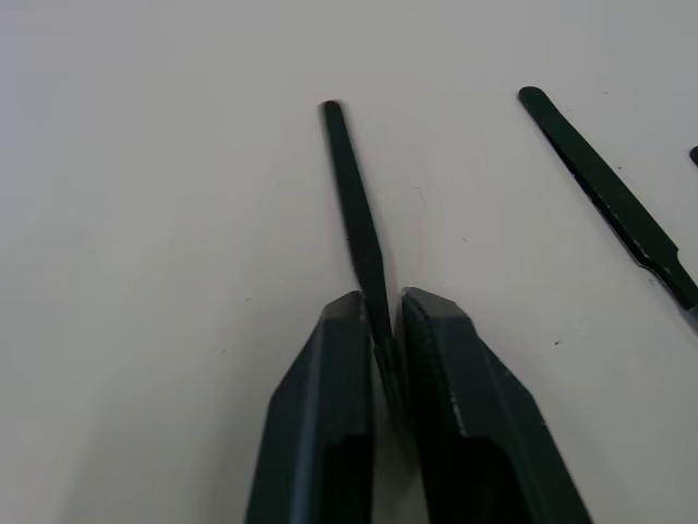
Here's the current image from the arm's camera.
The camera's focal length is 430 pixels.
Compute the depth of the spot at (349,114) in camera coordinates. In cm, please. Roughly 13.7 centimeters from the viewpoint.
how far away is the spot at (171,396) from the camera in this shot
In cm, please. The spot at (171,396) sits about 9.2 centimeters away.
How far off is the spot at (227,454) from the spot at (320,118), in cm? roughly 9.9 centimeters
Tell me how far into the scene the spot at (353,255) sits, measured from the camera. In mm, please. That's 107 millimeters.
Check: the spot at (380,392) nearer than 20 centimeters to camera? Yes
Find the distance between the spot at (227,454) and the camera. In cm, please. Estimated at 8.5 centimeters.
